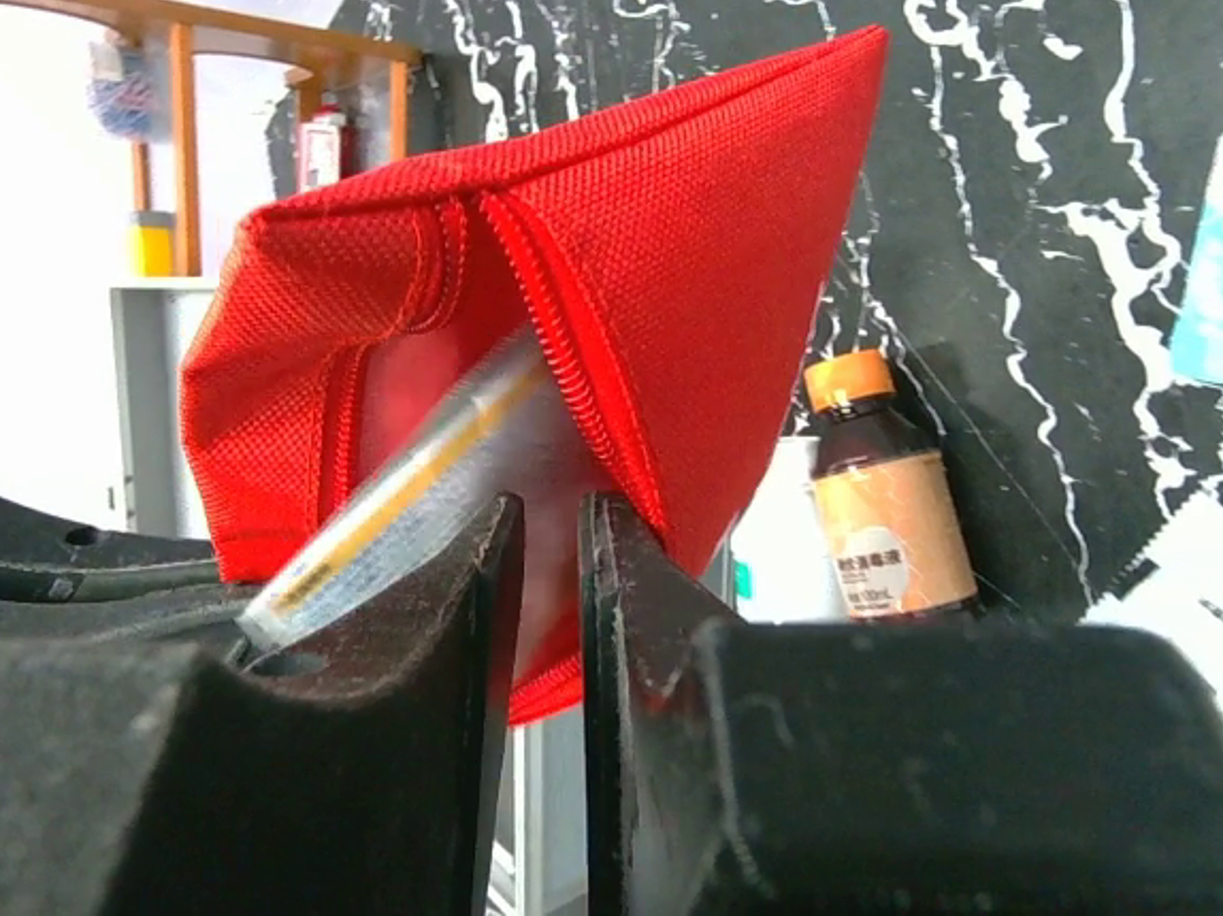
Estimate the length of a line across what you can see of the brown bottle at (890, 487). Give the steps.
True size: about 4.3 cm
Opposite edges: (818, 508), (945, 473)
Size in the image = sqrt((945 - 818)^2 + (508 - 473)^2) = 132 px
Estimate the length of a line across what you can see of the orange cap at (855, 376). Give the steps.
True size: about 2.7 cm
Opposite edges: (809, 388), (887, 368)
Size in the image = sqrt((887 - 809)^2 + (388 - 368)^2) = 81 px
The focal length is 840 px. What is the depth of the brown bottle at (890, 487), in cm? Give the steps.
Depth = focal length * true size / size in the image = 840 * 4.3 / 132 = 27.4 cm
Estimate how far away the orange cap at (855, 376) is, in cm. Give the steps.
Depth = focal length * true size / size in the image = 840 * 2.7 / 81 = 28.0 cm
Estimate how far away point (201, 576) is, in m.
0.18
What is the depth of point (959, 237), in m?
0.29
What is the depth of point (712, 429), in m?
0.15
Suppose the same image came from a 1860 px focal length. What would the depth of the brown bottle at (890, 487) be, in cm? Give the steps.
Depth = focal length * true size / size in the image = 1860 * 4.3 / 132 = 60.6 cm
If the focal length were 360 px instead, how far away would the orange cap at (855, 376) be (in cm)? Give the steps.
Depth = focal length * true size / size in the image = 360 * 2.7 / 81 = 12.0 cm
